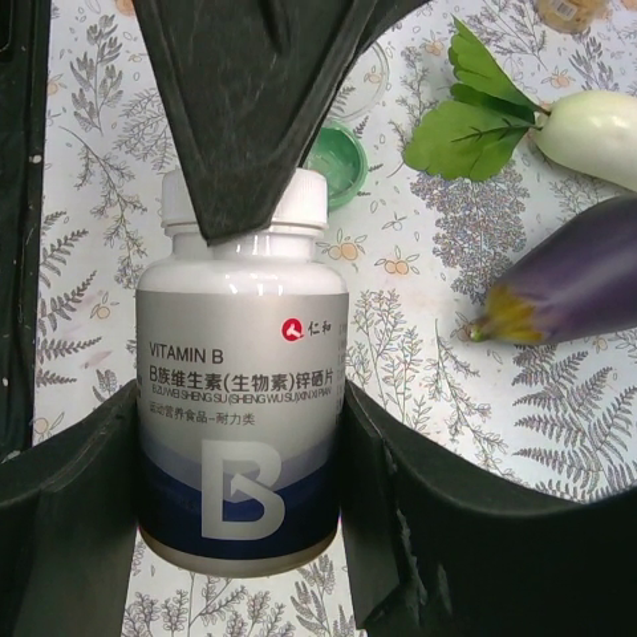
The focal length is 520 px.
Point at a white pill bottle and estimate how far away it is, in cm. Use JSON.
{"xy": [242, 319], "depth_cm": 10.3}
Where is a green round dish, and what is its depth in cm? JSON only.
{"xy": [336, 155], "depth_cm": 35.8}
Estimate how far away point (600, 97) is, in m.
0.353
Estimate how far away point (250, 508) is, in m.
0.106
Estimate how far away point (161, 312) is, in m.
0.109
